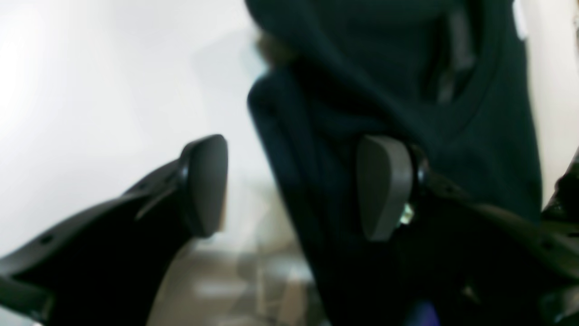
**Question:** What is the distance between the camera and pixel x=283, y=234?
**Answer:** The estimated depth of pixel x=283, y=234 from the camera is 11.2 cm.

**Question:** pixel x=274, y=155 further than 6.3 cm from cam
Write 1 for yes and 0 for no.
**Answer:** 1

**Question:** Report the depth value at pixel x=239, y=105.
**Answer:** In this image, the depth of pixel x=239, y=105 is roughly 10.7 cm.

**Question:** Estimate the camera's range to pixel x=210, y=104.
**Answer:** The estimated depth of pixel x=210, y=104 from the camera is 10.3 cm.

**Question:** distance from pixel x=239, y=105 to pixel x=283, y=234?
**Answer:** Pixel x=283, y=234 lies at a distance from pixel x=239, y=105 of about 6.1 cm.

